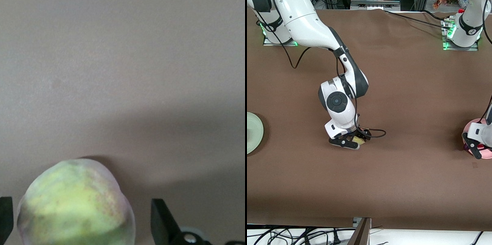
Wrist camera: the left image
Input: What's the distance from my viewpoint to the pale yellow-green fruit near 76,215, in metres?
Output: Around 0.130 metres.
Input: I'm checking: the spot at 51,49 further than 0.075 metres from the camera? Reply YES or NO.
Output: YES.
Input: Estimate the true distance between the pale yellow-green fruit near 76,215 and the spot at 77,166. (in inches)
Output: I'd say 1.3 inches.
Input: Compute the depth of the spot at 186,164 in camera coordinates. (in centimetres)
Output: About 18.8 centimetres.
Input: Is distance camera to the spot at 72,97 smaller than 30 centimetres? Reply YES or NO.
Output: YES.
